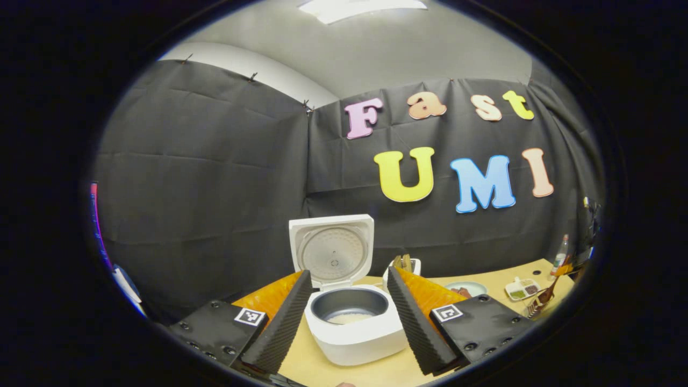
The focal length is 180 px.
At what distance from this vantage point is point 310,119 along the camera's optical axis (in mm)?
1367

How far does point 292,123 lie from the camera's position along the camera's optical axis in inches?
47.41

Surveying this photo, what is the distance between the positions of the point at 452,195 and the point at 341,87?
9.792 feet

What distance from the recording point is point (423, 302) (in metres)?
0.078

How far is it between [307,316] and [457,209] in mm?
810

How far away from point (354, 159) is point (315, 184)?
0.351 meters

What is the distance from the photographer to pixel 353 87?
2534 mm

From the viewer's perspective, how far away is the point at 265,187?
3.121 feet

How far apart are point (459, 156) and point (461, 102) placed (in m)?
0.427

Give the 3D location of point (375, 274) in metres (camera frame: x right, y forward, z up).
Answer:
(0.186, 0.910, -0.533)

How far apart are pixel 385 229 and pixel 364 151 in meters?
0.560

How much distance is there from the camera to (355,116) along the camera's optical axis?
3.725 ft

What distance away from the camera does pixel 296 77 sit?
80.82 inches

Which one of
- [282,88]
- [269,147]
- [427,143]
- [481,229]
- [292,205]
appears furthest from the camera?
[282,88]

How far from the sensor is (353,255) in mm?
506

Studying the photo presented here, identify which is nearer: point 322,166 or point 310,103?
point 322,166

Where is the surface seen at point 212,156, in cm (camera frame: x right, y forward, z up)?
(-66.0, 65.4, 22.4)

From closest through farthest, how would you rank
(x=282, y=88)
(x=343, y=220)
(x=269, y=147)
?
(x=343, y=220) < (x=269, y=147) < (x=282, y=88)

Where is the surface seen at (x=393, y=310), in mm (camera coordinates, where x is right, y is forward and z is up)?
(124, 329, -330)

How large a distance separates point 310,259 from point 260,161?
76.2 centimetres

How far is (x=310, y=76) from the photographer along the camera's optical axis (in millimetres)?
2254

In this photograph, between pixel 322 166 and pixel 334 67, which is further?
pixel 334 67

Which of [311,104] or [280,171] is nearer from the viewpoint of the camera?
[280,171]
